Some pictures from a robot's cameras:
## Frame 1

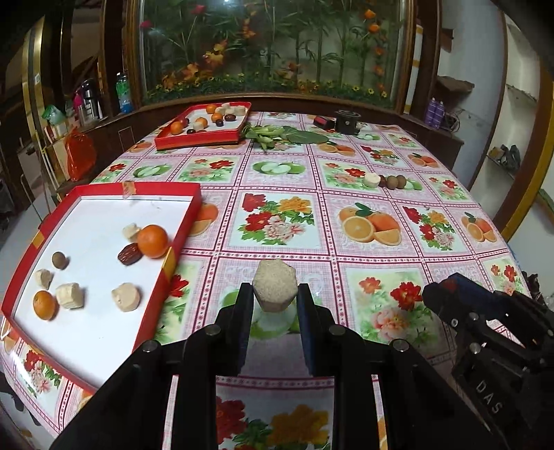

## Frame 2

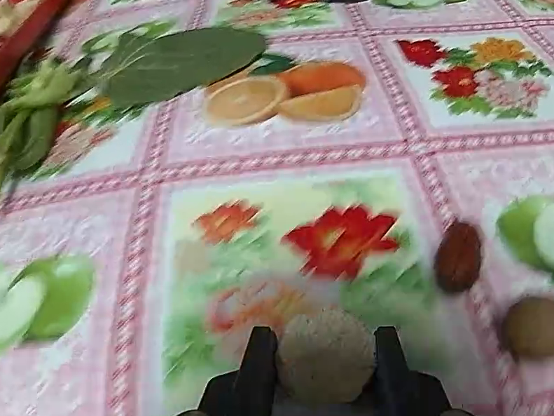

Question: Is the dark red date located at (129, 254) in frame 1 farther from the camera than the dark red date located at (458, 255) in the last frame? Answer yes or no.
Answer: Yes.

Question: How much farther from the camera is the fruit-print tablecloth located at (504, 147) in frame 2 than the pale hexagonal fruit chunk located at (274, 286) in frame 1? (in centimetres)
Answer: 7 centimeters.

